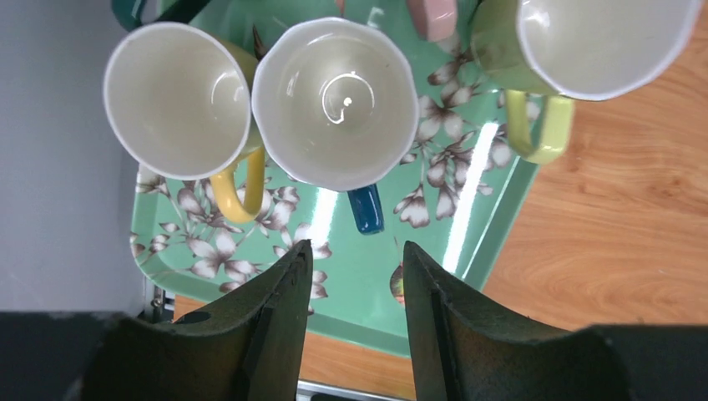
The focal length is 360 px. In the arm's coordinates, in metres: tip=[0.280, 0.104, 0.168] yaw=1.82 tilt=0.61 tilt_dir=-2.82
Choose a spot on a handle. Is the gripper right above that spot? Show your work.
Handle: at (365, 200)
Spot straight below the gripper: (362, 205)
Offset right in the picture ≈ 0.002 m
Offset up in the picture ≈ 0.003 m
Picture right, in the arm's axes = (cos(yaw), sin(yaw)) = (cos(1.82), sin(1.82)) = (-0.247, 0.969)
Picture up, in the arm's axes = (-sin(yaw), cos(yaw)) = (-0.969, -0.247)
Move = offset right * picture right + offset up * picture up = 0.002 * (-0.247, 0.969) + 0.003 * (-0.969, -0.247) = (-0.003, 0.001) m
Goal = tip + move = (0.280, 0.104) + (-0.003, 0.001) = (0.277, 0.105) m
Length of the move = sqrt((-0.003)^2 + 0.001^2) = 0.003 m
Lined up (within 0.02 m)? 0.003 < 0.02, so yes
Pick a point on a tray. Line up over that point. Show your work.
Tray: at (453, 190)
Spot straight below the gripper: (362, 205)
Offset right in the picture ≈ 0.074 m
Offset up in the picture ≈ -0.014 m (measured parallel to the ground, though from here the point appears above the landing spot)
Picture right, in the arm's axes = (cos(yaw), sin(yaw)) = (cos(1.82), sin(1.82)) = (-0.247, 0.969)
Picture up, in the arm's axes = (-sin(yaw), cos(yaw)) = (-0.969, -0.247)
Move = offset right * picture right + offset up * picture up = 0.074 * (-0.247, 0.969) + (-0.014) * (-0.969, -0.247) = (-0.005, 0.075) m
Goal = tip + move = (0.280, 0.104) + (-0.005, 0.075) = (0.275, 0.179) m
Length of the move = sqrt((-0.005)^2 + 0.075^2) = 0.075 m
Already lined up (within 0.02 m)? 0.075 >= 0.02, so no
